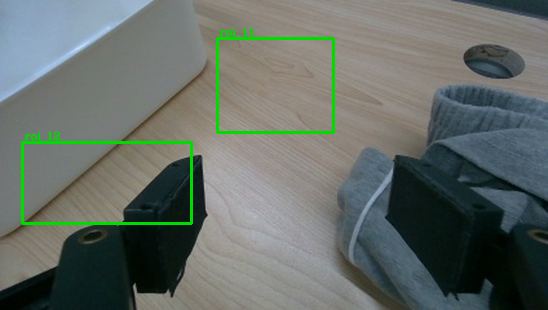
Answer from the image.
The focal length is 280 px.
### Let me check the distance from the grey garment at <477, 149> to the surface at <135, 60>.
It's about 9.9 inches.

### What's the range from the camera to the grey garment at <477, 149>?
It's 6.0 inches away.

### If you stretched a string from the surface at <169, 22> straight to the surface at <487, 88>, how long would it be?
Around 9.6 inches, point to point.

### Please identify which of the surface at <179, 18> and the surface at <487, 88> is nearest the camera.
Going with the surface at <487, 88>.

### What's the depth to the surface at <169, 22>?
Looks like 9.5 inches.

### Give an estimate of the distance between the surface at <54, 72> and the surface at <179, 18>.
4.2 inches

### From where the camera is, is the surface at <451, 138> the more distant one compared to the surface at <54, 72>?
No.

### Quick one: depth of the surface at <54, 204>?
9.2 inches, roughly.

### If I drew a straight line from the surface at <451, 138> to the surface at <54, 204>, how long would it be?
About 11.8 inches.

